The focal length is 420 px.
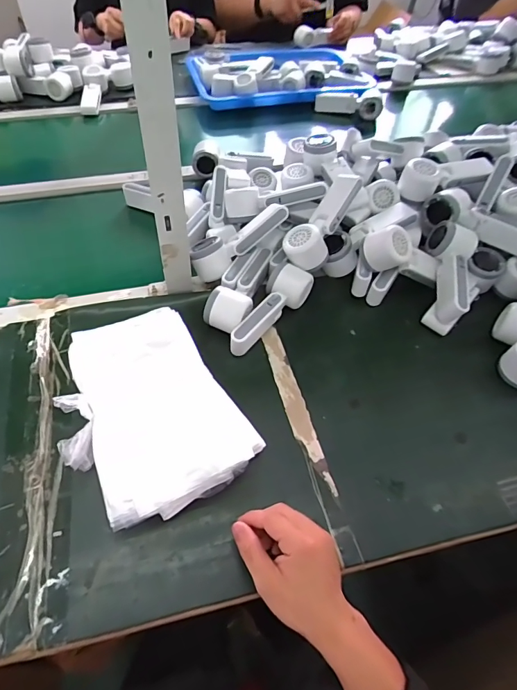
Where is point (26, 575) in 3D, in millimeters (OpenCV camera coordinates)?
(-235, 231, 415)

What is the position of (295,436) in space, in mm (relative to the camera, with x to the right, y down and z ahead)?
(45, 113, 527)

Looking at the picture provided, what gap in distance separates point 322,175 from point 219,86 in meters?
0.53

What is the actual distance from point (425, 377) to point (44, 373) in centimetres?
53.6

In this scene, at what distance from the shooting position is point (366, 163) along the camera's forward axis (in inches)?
31.12

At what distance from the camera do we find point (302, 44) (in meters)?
1.33

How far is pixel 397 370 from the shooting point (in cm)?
64.5

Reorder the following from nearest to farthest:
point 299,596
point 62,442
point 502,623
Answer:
point 299,596 → point 62,442 → point 502,623

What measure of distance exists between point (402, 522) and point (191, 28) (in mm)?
1437

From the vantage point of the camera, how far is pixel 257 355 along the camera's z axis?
0.59 metres

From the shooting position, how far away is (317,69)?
106.6 cm

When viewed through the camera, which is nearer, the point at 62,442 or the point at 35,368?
the point at 62,442

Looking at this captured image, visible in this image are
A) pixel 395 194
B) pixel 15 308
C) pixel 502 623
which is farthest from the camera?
pixel 502 623

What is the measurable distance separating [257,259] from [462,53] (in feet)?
3.77

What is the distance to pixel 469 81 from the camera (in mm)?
1228

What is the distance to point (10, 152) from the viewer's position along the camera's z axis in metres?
2.12

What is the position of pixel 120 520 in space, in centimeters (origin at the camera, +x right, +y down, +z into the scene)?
(-14.0, 17.6, 41.8)

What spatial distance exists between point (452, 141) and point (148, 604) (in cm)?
87.4

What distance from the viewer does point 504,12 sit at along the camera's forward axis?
1392 mm

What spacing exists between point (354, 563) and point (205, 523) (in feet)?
0.52

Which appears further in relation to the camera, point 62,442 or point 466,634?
point 466,634

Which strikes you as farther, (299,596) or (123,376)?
(123,376)

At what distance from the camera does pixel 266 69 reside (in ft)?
3.48
